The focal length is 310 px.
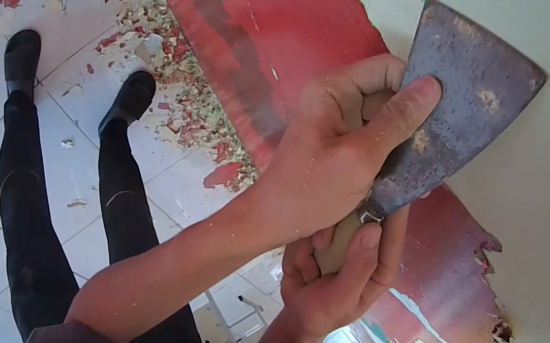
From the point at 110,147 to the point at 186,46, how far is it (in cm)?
39.9

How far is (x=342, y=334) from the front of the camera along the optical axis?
233.32 inches

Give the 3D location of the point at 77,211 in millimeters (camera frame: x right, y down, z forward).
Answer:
(-792, 176, 1069)

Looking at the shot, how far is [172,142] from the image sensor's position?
1.15m

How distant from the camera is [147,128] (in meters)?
1.05

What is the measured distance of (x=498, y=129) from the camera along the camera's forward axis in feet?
0.38

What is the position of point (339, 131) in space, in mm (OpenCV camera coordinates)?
(32, -19, 152)

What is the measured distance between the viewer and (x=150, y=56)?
34.62 inches

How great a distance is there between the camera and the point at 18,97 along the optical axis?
643mm

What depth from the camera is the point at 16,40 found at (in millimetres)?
594

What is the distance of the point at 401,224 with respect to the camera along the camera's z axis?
173 mm

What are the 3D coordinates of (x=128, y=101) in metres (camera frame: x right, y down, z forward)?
(-0.464, -0.218, 0.895)

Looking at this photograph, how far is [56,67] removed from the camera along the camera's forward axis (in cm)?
73.1
